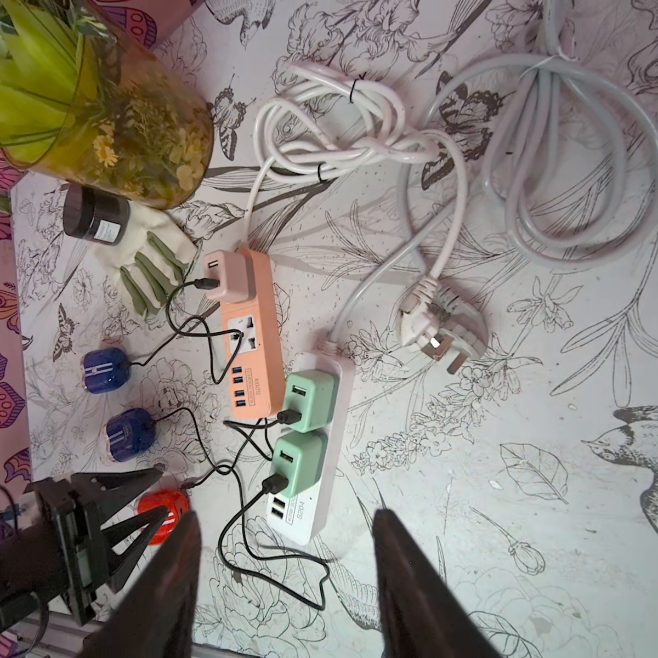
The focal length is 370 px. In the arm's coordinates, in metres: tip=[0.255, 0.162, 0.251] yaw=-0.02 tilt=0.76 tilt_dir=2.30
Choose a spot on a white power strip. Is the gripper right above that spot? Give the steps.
White power strip: at (304, 519)
Where the gripper would land: (451, 409)
Gap right in the picture ≈ -0.119 m
Gap up in the picture ≈ -0.096 m
Picture right, in the arm's axes = (cos(yaw), sin(yaw)) = (cos(-0.02), sin(-0.02)) = (1.000, -0.020)
Picture up, in the arm's axes = (-sin(yaw), cos(yaw)) = (0.020, 1.000)
Move = gap right × picture right + gap up × picture up = -0.119 × (1.000, -0.020) + (-0.096) × (0.020, 1.000) = (-0.121, -0.094) m
New position = tip + move = (0.255, 0.162) + (-0.121, -0.094) = (0.134, 0.068) m
Distance to move = √((-0.121)² + (-0.094)²) = 0.153 m
Lined up (within 0.02 m)? 0.153 ≥ 0.02, so no
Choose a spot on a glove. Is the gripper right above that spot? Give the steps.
Glove: at (150, 259)
Where the gripper would land: (451, 409)
Gap right in the picture ≈ -0.354 m
Gap up in the picture ≈ 0.153 m
Picture right, in the arm's axes = (cos(yaw), sin(yaw)) = (cos(-0.02), sin(-0.02)) = (1.000, -0.020)
Picture up, in the arm's axes = (-sin(yaw), cos(yaw)) = (0.020, 1.000)
Move = gap right × picture right + gap up × picture up = -0.354 × (1.000, -0.020) + 0.153 × (0.020, 1.000) = (-0.351, 0.160) m
New position = tip + move = (0.255, 0.162) + (-0.351, 0.160) = (-0.096, 0.322) m
Distance to move = √((-0.351)² + 0.160²) = 0.386 m
Lined up (within 0.02 m)? 0.386 ≥ 0.02, so no
